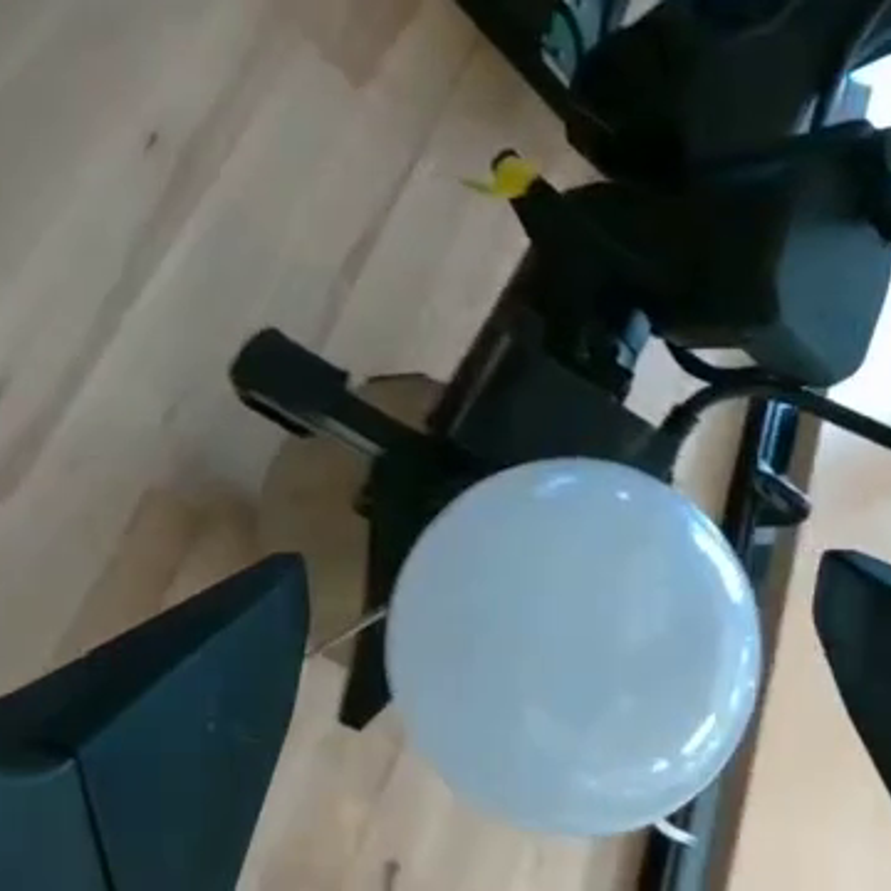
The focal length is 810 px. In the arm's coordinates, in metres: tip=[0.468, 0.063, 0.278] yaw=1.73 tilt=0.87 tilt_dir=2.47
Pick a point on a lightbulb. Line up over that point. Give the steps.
Lightbulb: pixel (570, 649)
Going straight down, the gripper lands at: (53, 589)
Offset right in the image ≈ 0.019 m
Offset up in the image ≈ -0.011 m
Image right, in the arm's axes = (cos(yaw), sin(yaw)) = (cos(1.73), sin(1.73)) = (-0.159, 0.987)
Image up, in the arm's axes = (-sin(yaw), cos(yaw)) = (-0.987, -0.159)
Move = offset right × image right + offset up × image up = 0.019 × (-0.159, 0.987) + (-0.011) × (-0.987, -0.159) = (0.008, 0.021) m
Target = tip + move = (0.468, 0.063) + (0.008, 0.021) = (0.476, 0.084) m
Length of the move = √(0.008² + 0.021²) = 0.022 m
Already lined up (within 0.02 m)? 0.022 ≥ 0.02, so no
